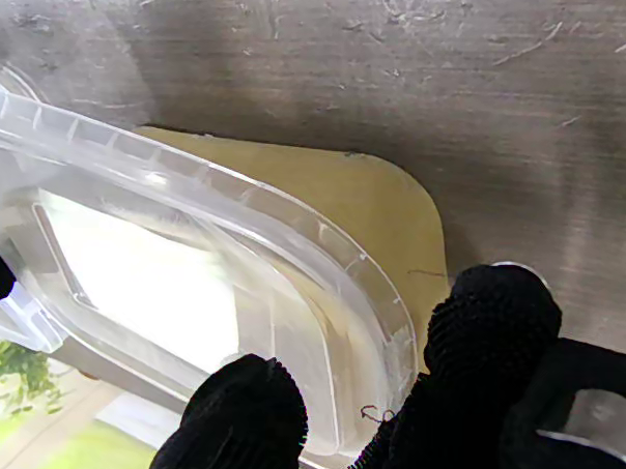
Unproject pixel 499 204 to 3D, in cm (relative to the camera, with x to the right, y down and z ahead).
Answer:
(5.4, -0.9, 16.0)

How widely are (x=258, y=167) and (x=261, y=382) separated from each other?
0.288 ft

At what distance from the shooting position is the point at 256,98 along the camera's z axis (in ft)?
0.629

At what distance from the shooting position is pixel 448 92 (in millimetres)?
147

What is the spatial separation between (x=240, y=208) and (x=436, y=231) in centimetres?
7.0

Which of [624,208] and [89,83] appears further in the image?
[89,83]

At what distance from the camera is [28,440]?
0.565m

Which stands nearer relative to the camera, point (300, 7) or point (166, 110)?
point (300, 7)

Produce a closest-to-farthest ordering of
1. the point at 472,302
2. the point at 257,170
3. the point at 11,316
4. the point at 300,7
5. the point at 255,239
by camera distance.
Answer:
1. the point at 472,302
2. the point at 255,239
3. the point at 300,7
4. the point at 257,170
5. the point at 11,316

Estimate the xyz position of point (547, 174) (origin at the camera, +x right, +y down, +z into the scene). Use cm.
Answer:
(6.2, -1.6, 14.5)

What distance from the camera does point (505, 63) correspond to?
0.437 feet

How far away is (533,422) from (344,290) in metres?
0.055

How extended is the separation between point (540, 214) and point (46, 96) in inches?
8.65

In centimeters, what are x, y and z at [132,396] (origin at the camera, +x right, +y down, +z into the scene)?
(-17.2, 15.7, 56.0)

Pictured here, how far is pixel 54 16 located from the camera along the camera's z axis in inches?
8.80

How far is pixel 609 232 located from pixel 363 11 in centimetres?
8.6

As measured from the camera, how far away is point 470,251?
7.07 inches

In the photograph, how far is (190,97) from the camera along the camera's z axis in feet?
0.690

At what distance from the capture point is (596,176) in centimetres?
13.7

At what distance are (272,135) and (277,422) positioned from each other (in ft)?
0.369

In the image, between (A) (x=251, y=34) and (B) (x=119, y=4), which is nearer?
(A) (x=251, y=34)

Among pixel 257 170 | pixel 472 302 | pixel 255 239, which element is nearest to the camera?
pixel 472 302

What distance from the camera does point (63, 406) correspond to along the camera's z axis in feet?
1.930
